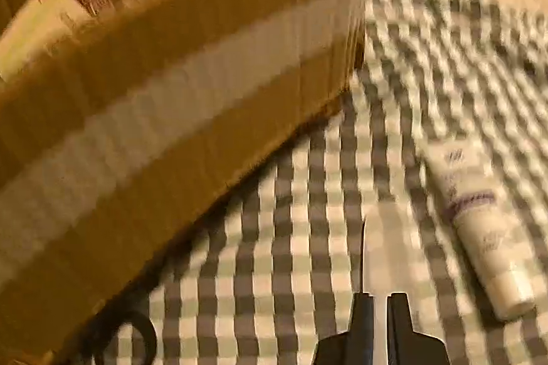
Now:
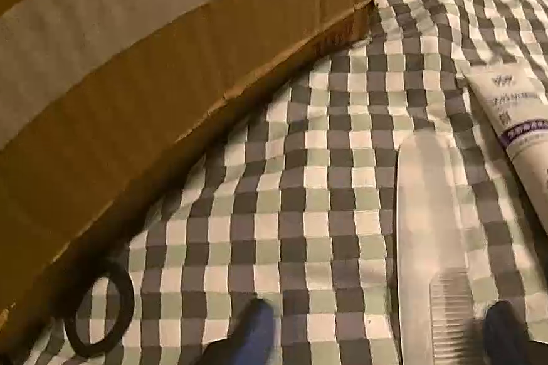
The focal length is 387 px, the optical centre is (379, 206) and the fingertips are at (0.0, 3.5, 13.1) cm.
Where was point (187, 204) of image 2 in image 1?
[196, 265]
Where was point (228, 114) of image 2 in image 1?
[227, 192]
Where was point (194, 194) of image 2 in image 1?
[200, 256]
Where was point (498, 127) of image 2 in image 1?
[447, 199]
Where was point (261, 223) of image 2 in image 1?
[258, 282]
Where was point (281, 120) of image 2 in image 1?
[270, 194]
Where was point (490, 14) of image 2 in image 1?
[448, 89]
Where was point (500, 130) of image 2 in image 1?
[448, 202]
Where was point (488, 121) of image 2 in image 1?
[439, 193]
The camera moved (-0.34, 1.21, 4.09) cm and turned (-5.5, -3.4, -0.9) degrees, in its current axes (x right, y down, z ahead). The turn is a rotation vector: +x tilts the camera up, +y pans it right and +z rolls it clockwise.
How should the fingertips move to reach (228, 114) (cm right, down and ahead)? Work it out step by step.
Same point in image 1: (227, 192)
Lens distortion: too large to triangulate
Estimated depth ≈ 14.8 cm
Right of the camera ≈ -6.2 cm
Down from the camera ≈ -3.8 cm
Offset = (right, down, depth) - fingertips = (-6.2, -3.8, 14.8) - (0.0, 3.5, 13.1) = (-6.2, -7.3, 1.7) cm
Would the fingertips close on that exact spot? no
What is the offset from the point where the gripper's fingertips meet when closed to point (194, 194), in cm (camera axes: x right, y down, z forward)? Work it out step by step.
Same point in image 1: (200, 256)
Lens distortion: large, but it has little effect on this depth
With the camera's turn undone = (200, 256) rotated by (5.5, 3.4, 0.9) degrees = (228, 215)
Disparity in x = 228 - 194 = 34 px
Pixels from centre = 228 - 379 = -151 px
Depth = (focal length * move right - pixels from centre * move ahead) / disparity = (387 * (-0.34) - (-151) * 4.09) / 34 = (-131.58 - (-617.59)) / 34 = 486.01 / 34 = 14.3 cm
Right of the camera ≈ -7.5 cm
Down from the camera ≈ -0.5 cm
Offset = (right, down, depth) - fingertips = (-7.5, -0.5, 14.3) - (0.0, 3.5, 13.1) = (-7.5, -4.0, 1.2) cm
Would the fingertips close on that exact spot? no
